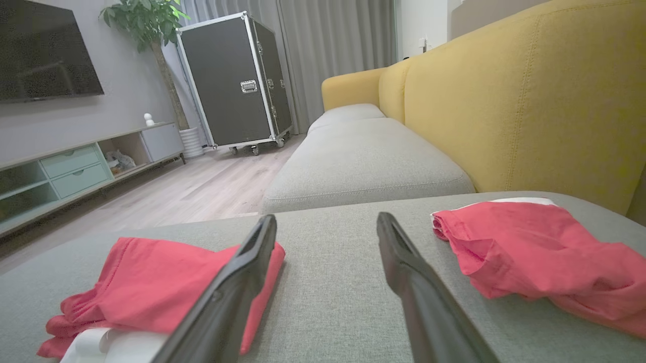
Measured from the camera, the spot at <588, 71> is 41 cm away.
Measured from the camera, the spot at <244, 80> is 243 cm away.
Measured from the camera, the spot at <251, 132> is 264 cm away.
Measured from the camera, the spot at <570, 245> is 24 cm away.
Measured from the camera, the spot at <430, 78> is 97 cm away.
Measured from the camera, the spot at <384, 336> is 20 cm away.
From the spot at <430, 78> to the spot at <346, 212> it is 83 cm.
